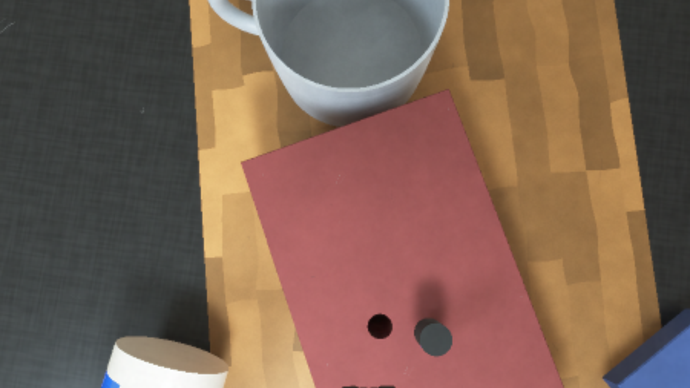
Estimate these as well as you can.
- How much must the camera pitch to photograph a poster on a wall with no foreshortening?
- ~83°
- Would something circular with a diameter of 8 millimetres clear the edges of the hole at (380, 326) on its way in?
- yep
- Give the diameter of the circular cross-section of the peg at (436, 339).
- ~14 millimetres
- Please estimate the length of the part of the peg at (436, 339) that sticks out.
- ~24 millimetres
